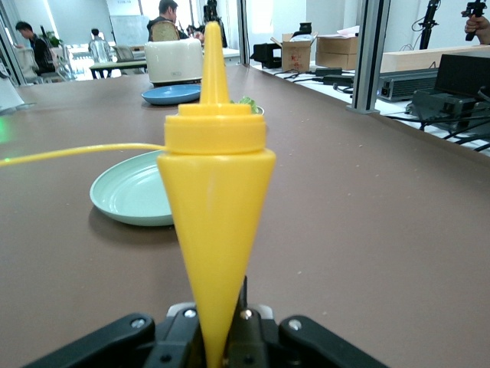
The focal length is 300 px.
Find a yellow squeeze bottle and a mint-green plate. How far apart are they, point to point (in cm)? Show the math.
Yellow squeeze bottle: at (217, 165), depth ≈ 9.2 cm
Mint-green plate: at (128, 192), depth ≈ 38.6 cm
Offset in the image plane ≈ 14.7 cm
Depth offset = 38.6 - 9.2 = 29.4 cm
Straight-line distance = √(offset in the image plane² + depth offset²) = √(14.7² + 29.4²) = 32.9 cm
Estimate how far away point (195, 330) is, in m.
0.108
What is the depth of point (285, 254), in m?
0.275
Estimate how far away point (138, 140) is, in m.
0.601
